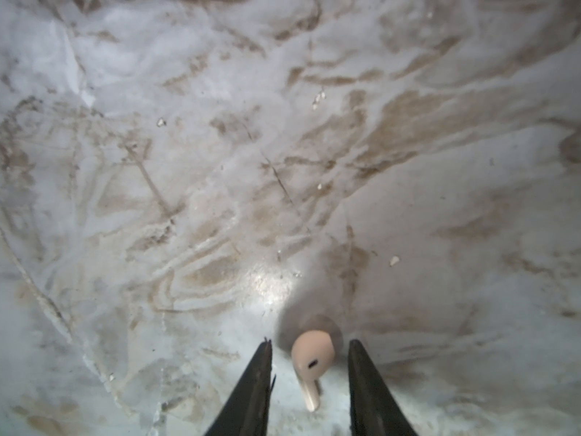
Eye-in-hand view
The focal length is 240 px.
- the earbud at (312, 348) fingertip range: 4 mm
